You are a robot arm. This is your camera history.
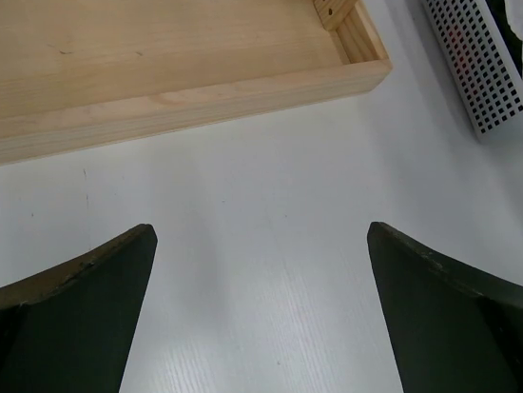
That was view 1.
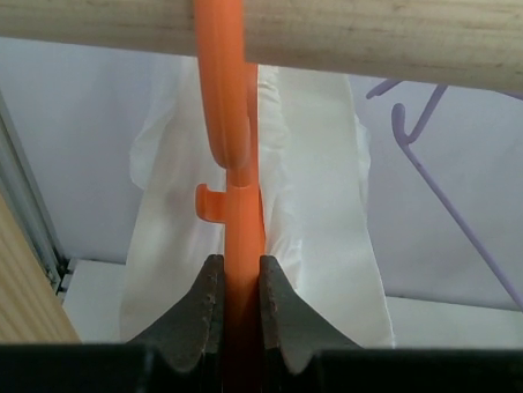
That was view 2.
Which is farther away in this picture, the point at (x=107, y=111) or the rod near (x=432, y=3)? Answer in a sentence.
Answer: Between the point at (x=107, y=111) and the rod near (x=432, y=3), the object deeper in the scene is the point at (x=107, y=111).
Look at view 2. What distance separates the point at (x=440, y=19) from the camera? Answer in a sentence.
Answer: The distance between the lens and the point at (x=440, y=19) is 6.9 centimeters.
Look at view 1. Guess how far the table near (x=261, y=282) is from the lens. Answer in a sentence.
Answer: From the lens, the table near (x=261, y=282) is about 36.6 centimeters away.
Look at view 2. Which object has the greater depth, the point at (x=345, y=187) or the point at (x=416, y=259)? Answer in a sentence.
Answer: In terms of distance to the camera, between the point at (x=345, y=187) and the point at (x=416, y=259) the larger belongs to the point at (x=416, y=259).
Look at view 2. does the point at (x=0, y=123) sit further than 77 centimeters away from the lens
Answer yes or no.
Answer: No.
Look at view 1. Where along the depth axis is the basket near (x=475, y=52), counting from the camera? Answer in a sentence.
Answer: The basket near (x=475, y=52) appears at a camera distance of 47.5 centimeters.
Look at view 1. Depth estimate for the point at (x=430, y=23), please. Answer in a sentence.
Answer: The distance between the camera and the point at (x=430, y=23) comes out to 55.3 centimeters.
